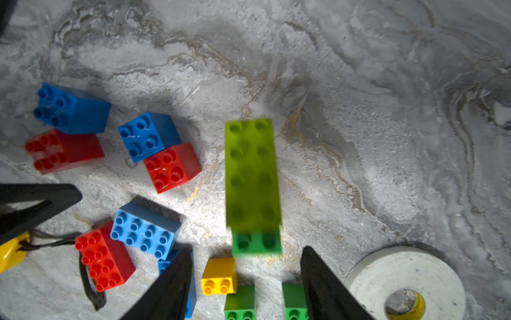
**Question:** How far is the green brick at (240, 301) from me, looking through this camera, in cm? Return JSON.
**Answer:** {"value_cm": 19.0}

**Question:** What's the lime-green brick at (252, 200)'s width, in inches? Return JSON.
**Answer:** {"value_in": 1.2}

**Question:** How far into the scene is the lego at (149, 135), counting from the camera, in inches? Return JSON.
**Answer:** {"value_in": 6.0}

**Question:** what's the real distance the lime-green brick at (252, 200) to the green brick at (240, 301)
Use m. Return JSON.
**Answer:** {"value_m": 0.146}

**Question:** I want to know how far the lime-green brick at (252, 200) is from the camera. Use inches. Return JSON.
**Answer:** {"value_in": 4.1}

